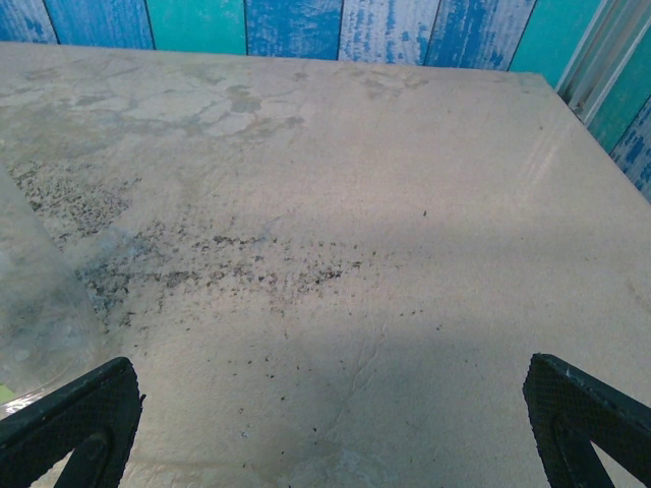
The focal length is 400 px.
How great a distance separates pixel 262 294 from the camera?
0.213 meters

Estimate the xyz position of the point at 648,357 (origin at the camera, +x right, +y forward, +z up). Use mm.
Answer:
(168, 205, -60)

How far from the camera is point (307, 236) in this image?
0.243 m

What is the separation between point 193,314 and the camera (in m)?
0.201

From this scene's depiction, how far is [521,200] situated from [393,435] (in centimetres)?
19.4

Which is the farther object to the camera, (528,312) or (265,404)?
(528,312)

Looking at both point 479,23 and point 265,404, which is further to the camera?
point 479,23

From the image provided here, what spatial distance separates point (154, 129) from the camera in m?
0.304

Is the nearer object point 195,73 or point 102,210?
point 102,210

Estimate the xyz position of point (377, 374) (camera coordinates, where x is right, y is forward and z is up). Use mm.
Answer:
(25, 188, -63)

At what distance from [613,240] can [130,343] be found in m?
0.298

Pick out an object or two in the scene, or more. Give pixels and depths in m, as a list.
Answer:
- yellow-green bottle (32, 305): 0.197 m

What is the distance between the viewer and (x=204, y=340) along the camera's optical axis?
0.193 m

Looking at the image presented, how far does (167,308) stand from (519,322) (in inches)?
7.30

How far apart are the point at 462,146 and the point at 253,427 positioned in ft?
0.851

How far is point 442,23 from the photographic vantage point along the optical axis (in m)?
0.401

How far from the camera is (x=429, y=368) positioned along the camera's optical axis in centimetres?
19.2

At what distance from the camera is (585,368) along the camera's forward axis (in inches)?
7.79
